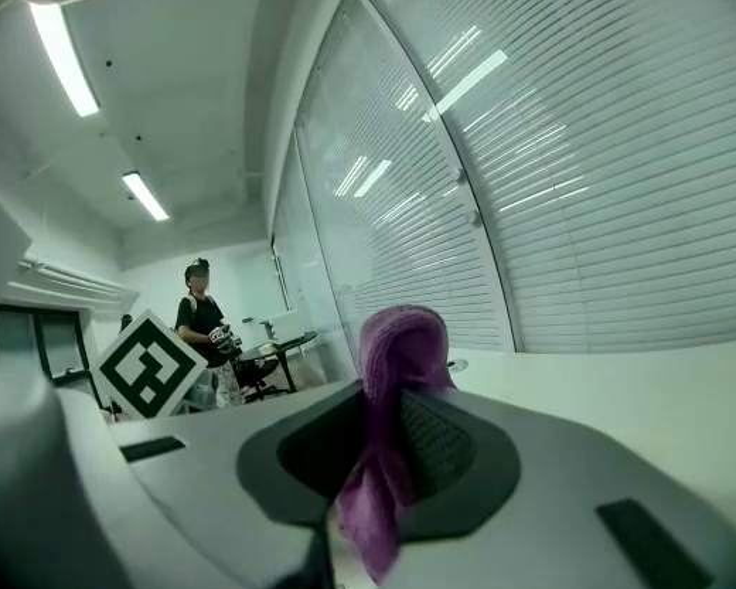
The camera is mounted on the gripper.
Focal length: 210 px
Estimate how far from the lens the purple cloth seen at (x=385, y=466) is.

9 centimeters.

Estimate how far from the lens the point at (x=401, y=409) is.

10 centimeters.

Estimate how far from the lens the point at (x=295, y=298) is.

288 centimeters.

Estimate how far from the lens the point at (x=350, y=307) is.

125 centimeters.

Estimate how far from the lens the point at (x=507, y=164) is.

34 centimeters.

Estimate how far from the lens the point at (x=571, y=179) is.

25 centimeters.

